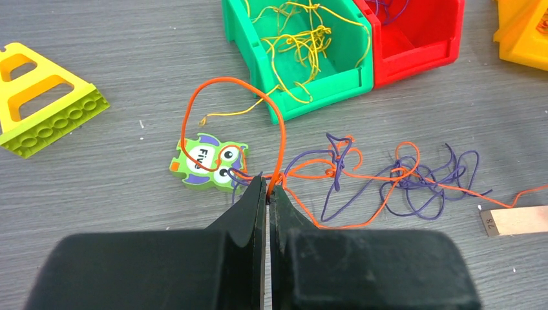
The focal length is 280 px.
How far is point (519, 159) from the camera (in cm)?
31.3
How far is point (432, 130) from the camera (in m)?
0.322
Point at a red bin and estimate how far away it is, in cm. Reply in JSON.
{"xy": [417, 31], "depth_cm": 35.7}
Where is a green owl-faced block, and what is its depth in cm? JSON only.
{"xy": [204, 148], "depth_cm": 27.5}
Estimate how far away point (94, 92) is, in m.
0.287
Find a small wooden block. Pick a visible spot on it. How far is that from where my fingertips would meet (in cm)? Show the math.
Where the fingertips would meet: pixel (268, 190), depth: about 14.9 cm
Small wooden block: pixel (516, 221), depth: about 26.9 cm
Ahead = object depth - fingertip depth = 26.9 - 14.9 = 12.0 cm
Right of the fingertips: about 23.9 cm
Down from the fingertips: about 4.5 cm
Distance = sqrt(ahead^2 + right^2 + down^2) = sqrt(12.0^2 + 23.9^2 + 4.5^2) = 27.1 cm
